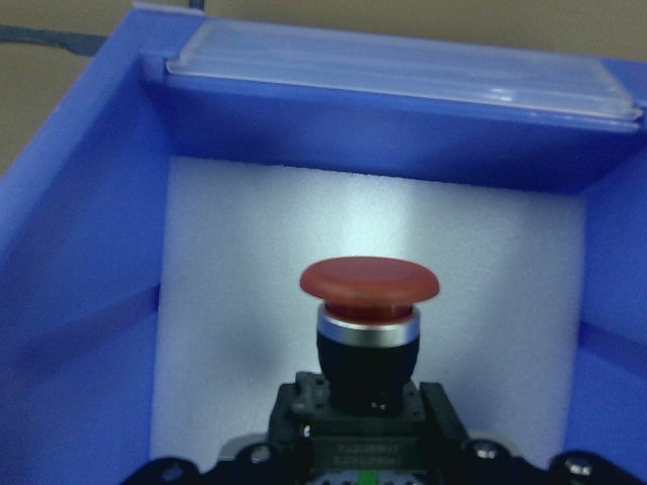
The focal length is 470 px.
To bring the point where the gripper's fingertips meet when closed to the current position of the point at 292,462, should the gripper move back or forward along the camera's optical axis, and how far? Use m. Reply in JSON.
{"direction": "back", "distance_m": 0.040}

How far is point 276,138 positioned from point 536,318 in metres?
0.131

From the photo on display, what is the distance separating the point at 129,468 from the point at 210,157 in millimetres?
124

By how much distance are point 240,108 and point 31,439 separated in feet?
0.374

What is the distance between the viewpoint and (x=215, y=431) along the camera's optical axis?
0.652ft

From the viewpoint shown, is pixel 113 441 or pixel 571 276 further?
pixel 571 276

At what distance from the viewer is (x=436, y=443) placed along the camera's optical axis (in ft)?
0.427

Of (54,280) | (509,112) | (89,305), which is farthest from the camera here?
(509,112)

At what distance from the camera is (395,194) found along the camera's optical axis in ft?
0.645

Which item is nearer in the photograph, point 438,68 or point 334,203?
point 438,68

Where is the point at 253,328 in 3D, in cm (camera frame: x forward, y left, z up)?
(19.7, 3.0, -3.6)

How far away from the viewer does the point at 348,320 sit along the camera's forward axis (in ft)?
0.435

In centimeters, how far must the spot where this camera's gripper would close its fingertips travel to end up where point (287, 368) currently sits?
4.7

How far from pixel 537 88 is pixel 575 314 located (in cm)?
9.7

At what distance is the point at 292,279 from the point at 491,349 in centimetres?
8.9

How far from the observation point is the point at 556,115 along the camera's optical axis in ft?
0.514

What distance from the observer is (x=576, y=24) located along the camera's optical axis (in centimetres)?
22.2

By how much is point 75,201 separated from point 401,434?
0.353 feet

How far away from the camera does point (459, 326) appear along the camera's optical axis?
19.9 cm

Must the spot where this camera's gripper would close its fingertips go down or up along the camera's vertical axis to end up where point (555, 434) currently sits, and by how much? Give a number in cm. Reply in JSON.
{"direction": "down", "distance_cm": 2.5}

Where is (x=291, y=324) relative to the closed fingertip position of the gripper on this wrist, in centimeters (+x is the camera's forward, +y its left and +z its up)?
(3.7, 2.6, 2.3)

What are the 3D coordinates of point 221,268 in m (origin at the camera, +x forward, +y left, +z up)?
(0.196, 0.043, -0.011)

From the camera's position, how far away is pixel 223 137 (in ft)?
0.588

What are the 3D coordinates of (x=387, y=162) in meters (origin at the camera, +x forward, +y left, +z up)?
(0.187, -0.025, 0.032)

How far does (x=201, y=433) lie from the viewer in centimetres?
19.9

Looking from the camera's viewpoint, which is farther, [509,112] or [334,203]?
[334,203]

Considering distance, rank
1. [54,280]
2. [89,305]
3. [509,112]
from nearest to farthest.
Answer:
[54,280], [89,305], [509,112]
